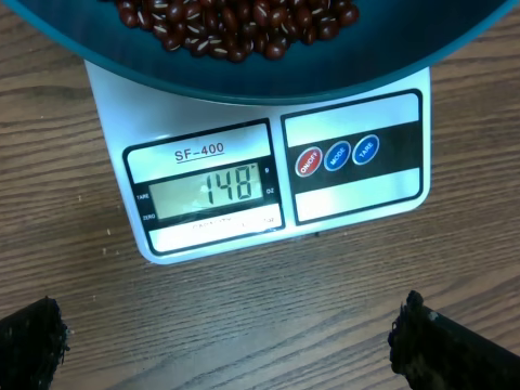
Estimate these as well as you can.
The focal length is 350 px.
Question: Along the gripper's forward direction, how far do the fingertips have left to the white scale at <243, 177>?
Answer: The approach depth from the fingertips to the white scale at <243, 177> is about 8.7 centimetres.

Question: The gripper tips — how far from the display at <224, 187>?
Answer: The distance from the fingertips to the display at <224, 187> is 8.5 centimetres.

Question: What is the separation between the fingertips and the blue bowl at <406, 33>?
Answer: The distance from the fingertips to the blue bowl at <406, 33> is 9.8 centimetres.

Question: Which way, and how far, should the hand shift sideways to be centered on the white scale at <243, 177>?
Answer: Lining my fingers up with the white scale at <243, 177> takes a sideways move of 0.3 centimetres to the right.

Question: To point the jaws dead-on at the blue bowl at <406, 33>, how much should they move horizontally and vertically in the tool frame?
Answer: In the tool frame, pointing the fingers straight at the blue bowl at <406, 33> calls for a shift of 5.2 centimetres to the right and 7.0 centimetres up.

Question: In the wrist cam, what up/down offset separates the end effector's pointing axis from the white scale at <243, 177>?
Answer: In the end effector's frame, the white scale at <243, 177>'s up/down displacement from the approach line is 0.5 centimetres up.

